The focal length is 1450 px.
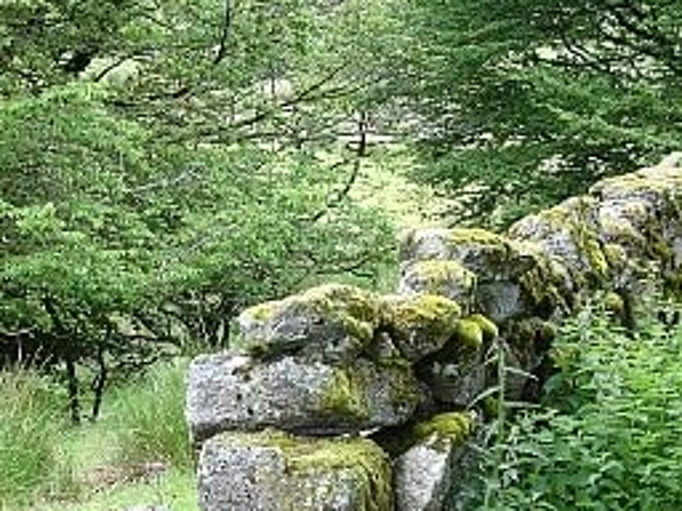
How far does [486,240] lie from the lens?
750 cm

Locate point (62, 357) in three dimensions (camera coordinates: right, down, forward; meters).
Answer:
(-2.96, 1.09, 15.33)

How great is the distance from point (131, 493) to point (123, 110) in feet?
23.2

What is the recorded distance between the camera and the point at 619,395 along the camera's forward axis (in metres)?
6.78

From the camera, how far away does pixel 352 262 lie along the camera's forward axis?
16132 mm

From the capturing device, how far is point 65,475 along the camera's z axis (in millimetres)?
10142

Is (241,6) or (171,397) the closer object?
(171,397)

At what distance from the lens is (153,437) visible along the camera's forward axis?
10.8m

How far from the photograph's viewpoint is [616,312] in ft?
29.2

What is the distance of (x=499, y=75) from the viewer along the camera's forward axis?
16737mm

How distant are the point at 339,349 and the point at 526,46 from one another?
11010 millimetres

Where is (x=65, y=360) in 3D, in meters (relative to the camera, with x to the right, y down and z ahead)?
(-2.95, 1.13, 15.41)

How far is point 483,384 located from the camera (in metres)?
7.16

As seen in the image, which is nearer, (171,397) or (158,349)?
(171,397)

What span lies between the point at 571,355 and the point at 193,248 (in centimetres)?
702

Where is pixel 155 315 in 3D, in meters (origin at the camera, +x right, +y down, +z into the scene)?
(-2.01, 0.65, 15.68)

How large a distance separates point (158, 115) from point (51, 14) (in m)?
2.07

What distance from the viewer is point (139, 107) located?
16.2 meters

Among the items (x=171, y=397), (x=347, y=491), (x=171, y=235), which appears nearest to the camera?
(x=347, y=491)

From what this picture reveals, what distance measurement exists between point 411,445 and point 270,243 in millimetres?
7983

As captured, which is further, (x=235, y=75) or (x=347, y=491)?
(x=235, y=75)

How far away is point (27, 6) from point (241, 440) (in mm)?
8587

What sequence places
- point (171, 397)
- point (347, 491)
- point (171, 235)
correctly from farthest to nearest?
point (171, 235), point (171, 397), point (347, 491)
